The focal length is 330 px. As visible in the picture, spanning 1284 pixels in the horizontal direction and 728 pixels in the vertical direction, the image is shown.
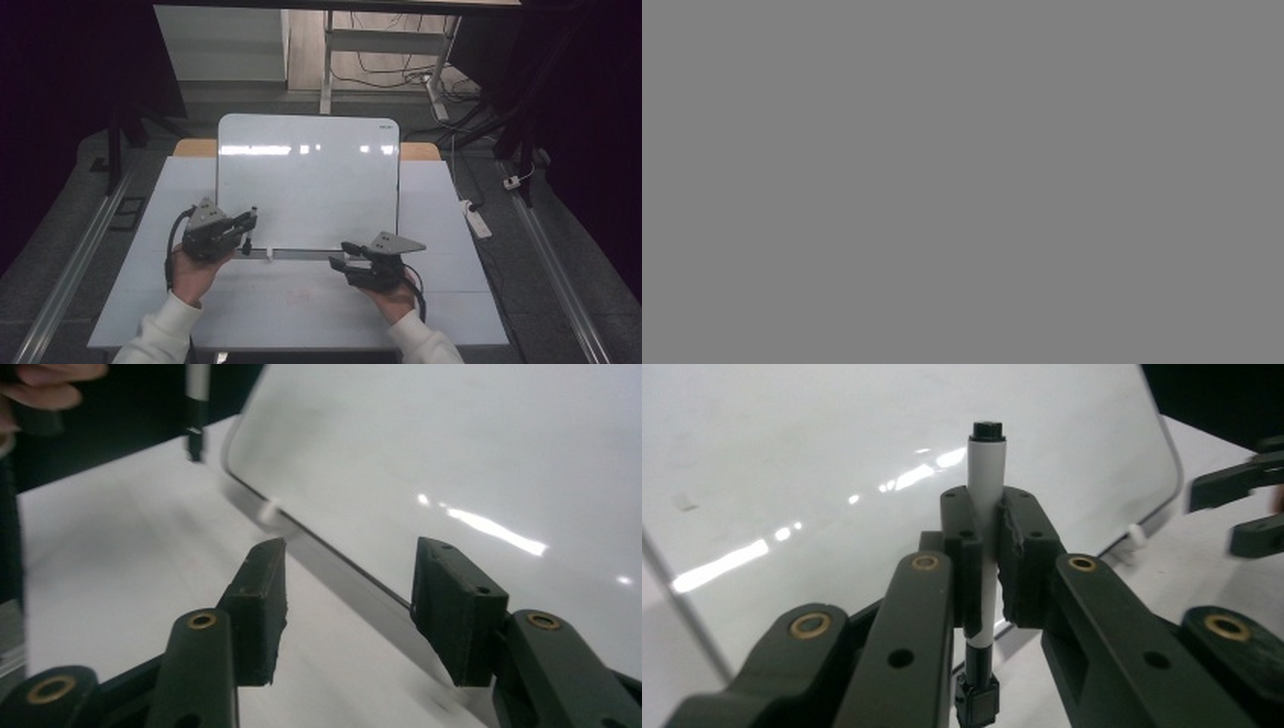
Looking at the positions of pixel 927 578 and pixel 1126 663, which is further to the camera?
pixel 927 578

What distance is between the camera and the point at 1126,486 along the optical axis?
284mm

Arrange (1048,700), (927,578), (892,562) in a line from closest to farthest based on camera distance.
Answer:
(927,578)
(892,562)
(1048,700)

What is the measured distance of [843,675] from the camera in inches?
2.41

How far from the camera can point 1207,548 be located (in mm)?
314

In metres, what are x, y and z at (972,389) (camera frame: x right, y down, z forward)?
(0.008, -0.107, 0.223)

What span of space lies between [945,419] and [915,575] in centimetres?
16.3

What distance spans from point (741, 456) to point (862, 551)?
0.073 m

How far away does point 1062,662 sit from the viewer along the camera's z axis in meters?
0.078

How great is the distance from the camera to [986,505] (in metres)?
0.104

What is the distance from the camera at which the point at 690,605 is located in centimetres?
14.2

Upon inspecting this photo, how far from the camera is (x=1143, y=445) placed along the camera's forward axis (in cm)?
30.3

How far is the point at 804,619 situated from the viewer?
6.4 centimetres

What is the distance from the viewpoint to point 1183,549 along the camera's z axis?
1.021ft

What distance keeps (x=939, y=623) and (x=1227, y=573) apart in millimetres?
339

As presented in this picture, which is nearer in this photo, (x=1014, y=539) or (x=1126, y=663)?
(x=1126, y=663)

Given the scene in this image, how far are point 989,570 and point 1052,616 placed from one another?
3.3cm

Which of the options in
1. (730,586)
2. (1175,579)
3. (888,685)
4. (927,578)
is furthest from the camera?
(1175,579)

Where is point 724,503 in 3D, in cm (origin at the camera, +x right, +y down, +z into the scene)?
(-11.1, -2.0, 15.3)

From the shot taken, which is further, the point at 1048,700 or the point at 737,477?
the point at 1048,700

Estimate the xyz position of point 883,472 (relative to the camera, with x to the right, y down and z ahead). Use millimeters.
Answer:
(-45, -42, 189)

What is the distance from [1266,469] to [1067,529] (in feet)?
0.427

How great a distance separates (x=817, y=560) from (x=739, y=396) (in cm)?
9.0
